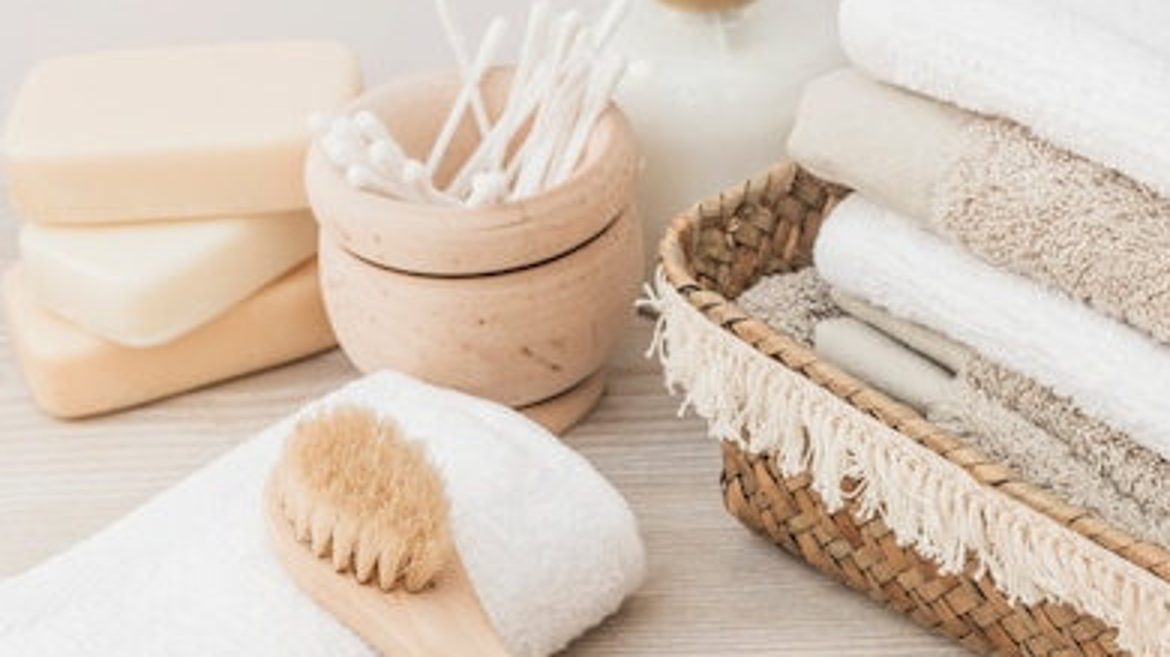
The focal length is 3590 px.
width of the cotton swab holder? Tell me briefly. Around 3.3 inches across.
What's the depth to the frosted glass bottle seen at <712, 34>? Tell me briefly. 36.0 inches, roughly.
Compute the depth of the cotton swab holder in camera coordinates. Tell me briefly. Maybe 33.6 inches.
